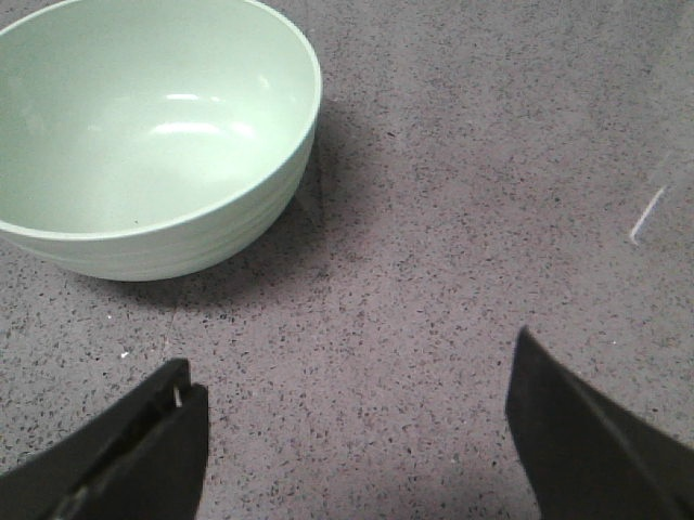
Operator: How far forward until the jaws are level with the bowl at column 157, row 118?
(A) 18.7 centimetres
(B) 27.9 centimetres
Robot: (B) 27.9 centimetres
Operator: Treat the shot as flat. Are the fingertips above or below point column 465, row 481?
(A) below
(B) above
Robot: (B) above
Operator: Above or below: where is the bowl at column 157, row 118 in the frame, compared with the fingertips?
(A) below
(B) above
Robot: (B) above
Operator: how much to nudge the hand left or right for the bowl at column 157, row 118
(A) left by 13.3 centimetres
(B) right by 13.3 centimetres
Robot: (A) left by 13.3 centimetres
